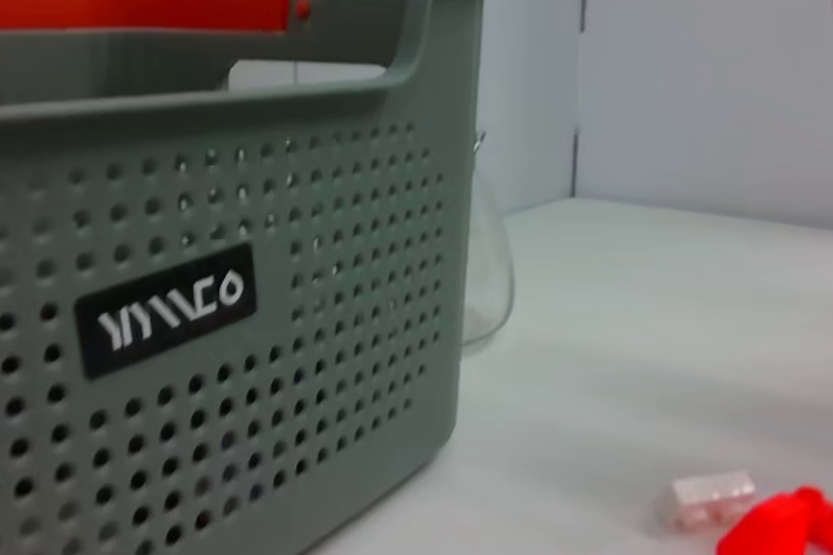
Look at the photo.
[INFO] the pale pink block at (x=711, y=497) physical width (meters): 0.017
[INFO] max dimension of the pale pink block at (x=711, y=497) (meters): 0.033
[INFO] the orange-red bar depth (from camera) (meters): 0.485
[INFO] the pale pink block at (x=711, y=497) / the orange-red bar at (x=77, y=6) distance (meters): 0.373
